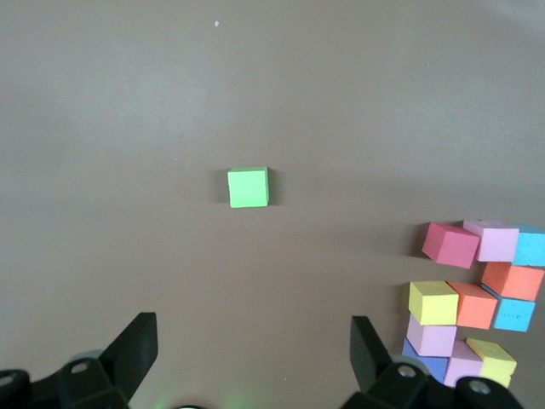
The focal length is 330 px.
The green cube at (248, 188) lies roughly 39.1 cm from the fingertips.
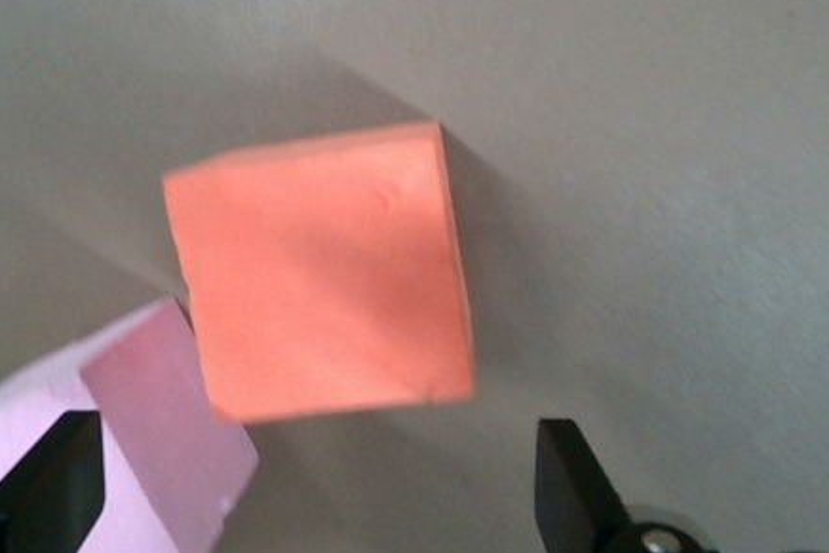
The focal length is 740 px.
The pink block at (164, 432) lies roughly 5.2 cm from the fingertips.
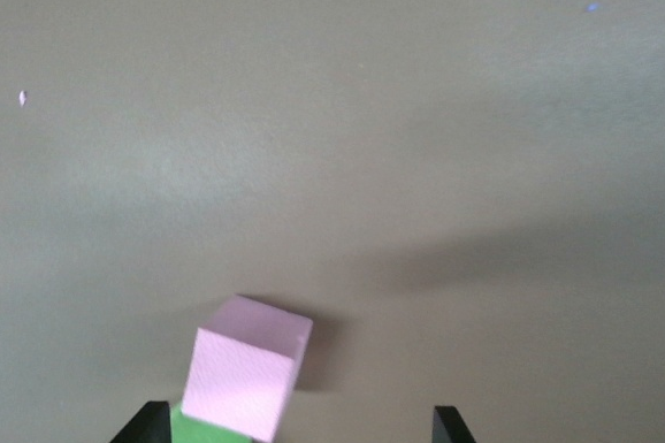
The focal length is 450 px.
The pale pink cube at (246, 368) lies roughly 10.6 cm from the fingertips.
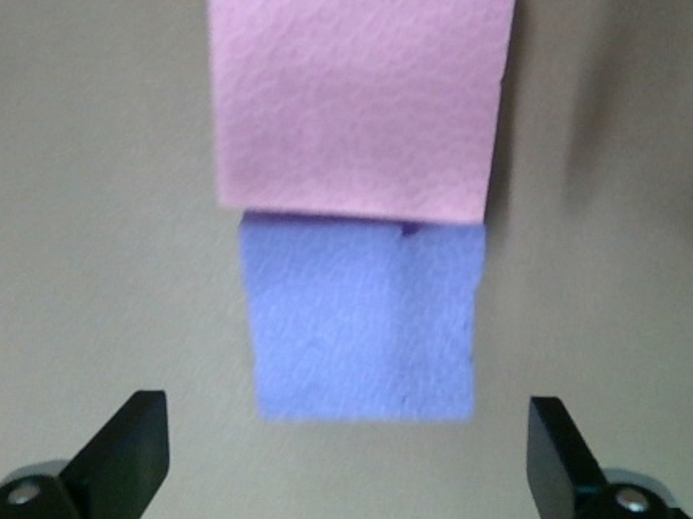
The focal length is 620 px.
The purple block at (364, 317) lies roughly 3.1 cm from the fingertips.
